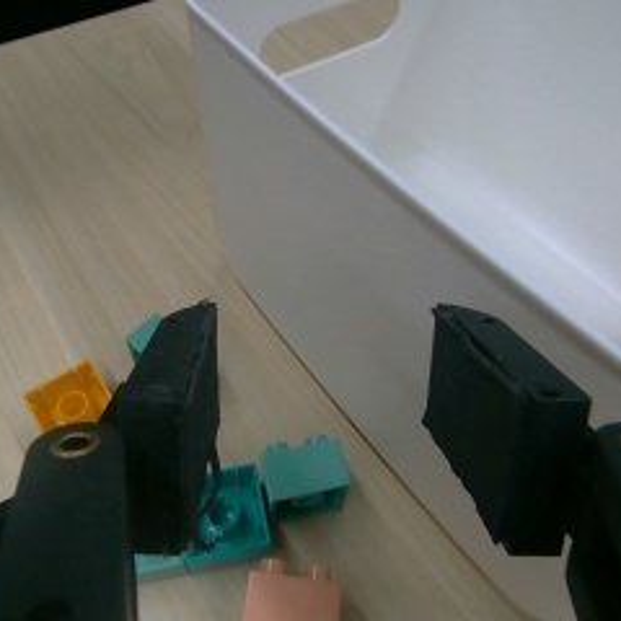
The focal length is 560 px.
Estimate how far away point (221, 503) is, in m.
0.216
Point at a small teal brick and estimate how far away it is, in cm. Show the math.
Position in the image: (306, 472)
Edges: (266, 485), (348, 465)
Span in pixels = sqrt((348 - 266)^2 + (485 - 465)^2) = 84 px
True span: about 3.2 cm
Depth = focal length * true span / span in pixels = 560 * 3.2 / 84 = 21.3 cm
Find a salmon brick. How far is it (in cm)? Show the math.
Position in the image: (285, 593)
Edges: (247, 588), (340, 588)
Span in pixels = 340 - 247 = 93 px
True span: about 3.1 cm
Depth = focal length * true span / span in pixels = 560 * 3.1 / 93 = 18.7 cm
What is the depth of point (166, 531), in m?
0.074
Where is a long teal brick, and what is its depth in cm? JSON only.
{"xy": [228, 516], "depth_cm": 21.6}
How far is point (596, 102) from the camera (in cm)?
26.5
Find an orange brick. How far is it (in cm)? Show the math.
Position in the image: (68, 394)
Edges: (35, 418), (104, 383)
Span in pixels = sqrt((104 - 35)^2 + (418 - 383)^2) = 77 px
True span: about 3.1 cm
Depth = focal length * true span / span in pixels = 560 * 3.1 / 77 = 22.5 cm
